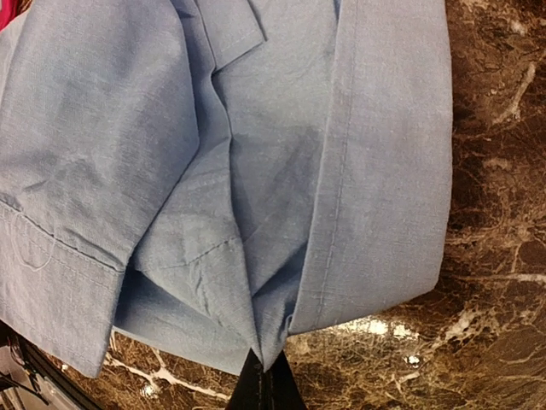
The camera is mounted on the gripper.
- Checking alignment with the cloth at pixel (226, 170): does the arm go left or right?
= left
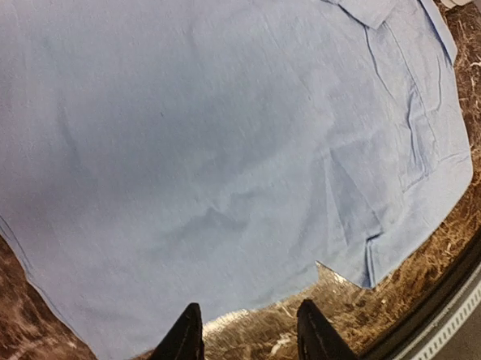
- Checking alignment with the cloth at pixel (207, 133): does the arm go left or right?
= left
